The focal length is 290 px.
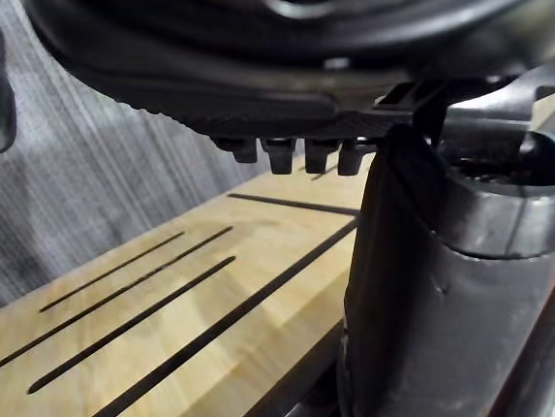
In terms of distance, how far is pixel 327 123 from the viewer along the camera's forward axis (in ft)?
0.228

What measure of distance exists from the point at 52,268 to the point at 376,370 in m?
0.783

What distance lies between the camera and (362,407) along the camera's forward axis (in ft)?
0.209

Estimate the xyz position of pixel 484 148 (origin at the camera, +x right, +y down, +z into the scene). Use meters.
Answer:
(0.038, -0.011, 0.050)

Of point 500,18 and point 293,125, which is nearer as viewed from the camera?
point 500,18

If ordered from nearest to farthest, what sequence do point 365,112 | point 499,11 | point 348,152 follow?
point 499,11
point 365,112
point 348,152

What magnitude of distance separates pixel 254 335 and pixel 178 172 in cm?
62.9

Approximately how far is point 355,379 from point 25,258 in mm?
777

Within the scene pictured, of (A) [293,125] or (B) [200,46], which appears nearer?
(B) [200,46]

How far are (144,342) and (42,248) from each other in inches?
20.95

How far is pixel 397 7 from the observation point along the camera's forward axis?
37 mm

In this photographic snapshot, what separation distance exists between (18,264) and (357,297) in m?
0.783

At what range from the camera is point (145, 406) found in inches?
7.77

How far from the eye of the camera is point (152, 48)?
46 mm

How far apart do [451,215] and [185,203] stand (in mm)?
785

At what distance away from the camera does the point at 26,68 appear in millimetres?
588

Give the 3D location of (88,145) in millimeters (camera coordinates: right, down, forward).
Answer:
(-405, -134, 666)

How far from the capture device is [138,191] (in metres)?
0.727

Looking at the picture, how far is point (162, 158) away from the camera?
2.452 feet

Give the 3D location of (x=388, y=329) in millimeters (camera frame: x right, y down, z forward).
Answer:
(22, 24, 55)

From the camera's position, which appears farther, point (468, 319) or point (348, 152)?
point (348, 152)

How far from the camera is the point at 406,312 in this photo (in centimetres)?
5.1

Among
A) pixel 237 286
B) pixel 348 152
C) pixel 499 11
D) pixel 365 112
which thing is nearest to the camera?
pixel 499 11
